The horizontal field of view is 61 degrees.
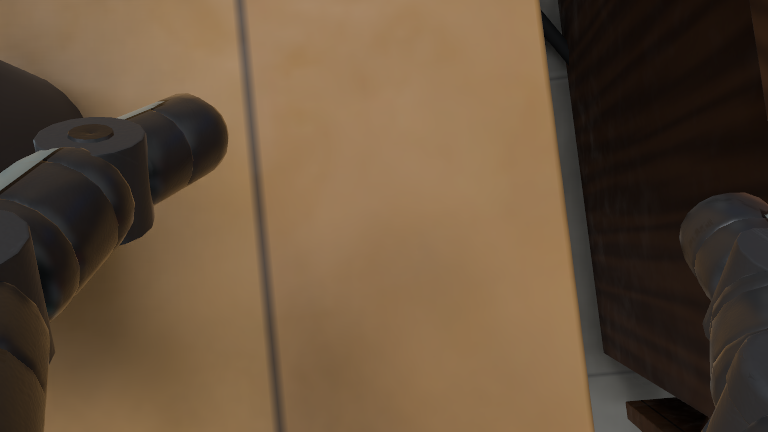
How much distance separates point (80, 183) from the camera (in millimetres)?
90

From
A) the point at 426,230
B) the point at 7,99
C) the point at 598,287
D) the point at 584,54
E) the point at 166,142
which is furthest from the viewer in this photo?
the point at 598,287

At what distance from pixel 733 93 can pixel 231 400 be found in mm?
425

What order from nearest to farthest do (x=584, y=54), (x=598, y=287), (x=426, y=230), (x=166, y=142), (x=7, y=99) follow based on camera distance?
(x=166, y=142) → (x=7, y=99) → (x=426, y=230) → (x=584, y=54) → (x=598, y=287)

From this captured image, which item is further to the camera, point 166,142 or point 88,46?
point 88,46

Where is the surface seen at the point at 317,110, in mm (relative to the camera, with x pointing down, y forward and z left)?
(-31, 192, 20)

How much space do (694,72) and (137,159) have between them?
0.53 m

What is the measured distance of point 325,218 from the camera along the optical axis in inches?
7.48

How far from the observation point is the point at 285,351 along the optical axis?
7.43 inches

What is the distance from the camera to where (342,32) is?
19.3 cm

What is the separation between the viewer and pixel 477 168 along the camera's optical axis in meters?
0.19

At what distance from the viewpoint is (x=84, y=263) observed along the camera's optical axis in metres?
0.09

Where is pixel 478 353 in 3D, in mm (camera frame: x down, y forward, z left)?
(39, 183, -27)

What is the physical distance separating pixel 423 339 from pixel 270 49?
96 millimetres

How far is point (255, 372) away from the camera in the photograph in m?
0.19

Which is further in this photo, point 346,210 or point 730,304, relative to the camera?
point 346,210

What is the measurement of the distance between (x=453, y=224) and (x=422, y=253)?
12 mm

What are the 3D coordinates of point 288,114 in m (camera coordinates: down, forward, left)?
(-0.030, 0.193, 0.028)

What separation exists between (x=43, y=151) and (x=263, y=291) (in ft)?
0.33

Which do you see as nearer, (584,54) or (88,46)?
(88,46)

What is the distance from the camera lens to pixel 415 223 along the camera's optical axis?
187 millimetres

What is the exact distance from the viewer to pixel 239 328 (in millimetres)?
190
